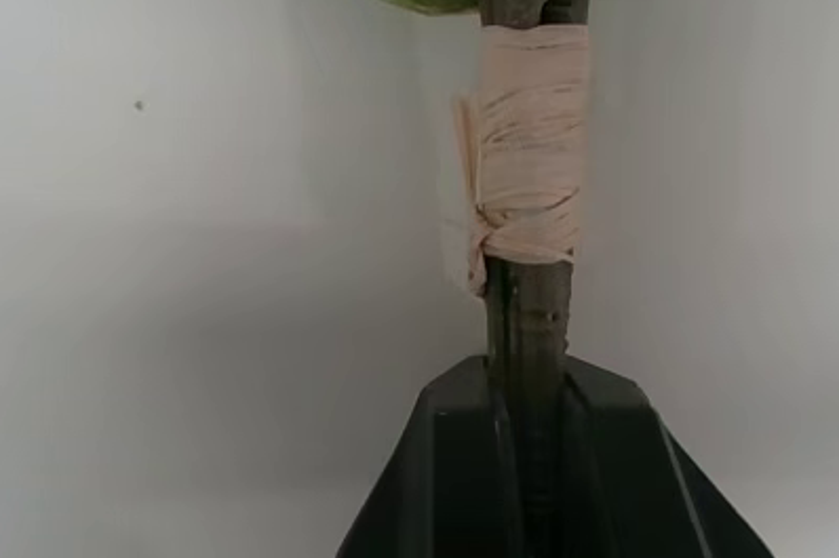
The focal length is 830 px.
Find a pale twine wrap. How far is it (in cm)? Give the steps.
Position in the image: (523, 125)
Opposite edges: (522, 30), (522, 262)
Size in pixels = 262 - 30 = 232 px
Actual size ~ 2.3 cm
Depth = focal length * actual size / size in pixels = 830 * 2.3 / 232 = 8.2 cm
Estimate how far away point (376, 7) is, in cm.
10.4
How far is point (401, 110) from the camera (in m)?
0.105
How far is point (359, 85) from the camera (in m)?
0.104
